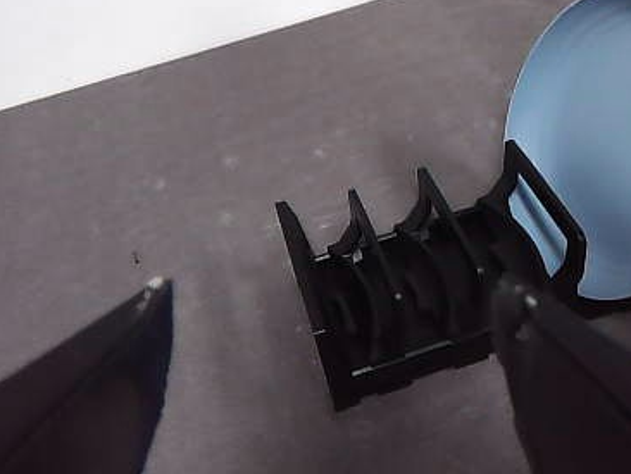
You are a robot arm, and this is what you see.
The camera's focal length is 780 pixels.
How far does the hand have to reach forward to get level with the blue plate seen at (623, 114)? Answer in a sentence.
The axial distance from the jaws to the blue plate seen at (623, 114) is 37.3 cm.
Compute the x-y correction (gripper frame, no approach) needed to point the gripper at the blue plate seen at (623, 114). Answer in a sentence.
Aligning the claw with the blue plate seen at (623, 114) in the end effector's frame takes 18.8 cm right and 8.8 cm down.
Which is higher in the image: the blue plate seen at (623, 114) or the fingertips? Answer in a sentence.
In the image, the blue plate seen at (623, 114) appears higher than the fingertips.
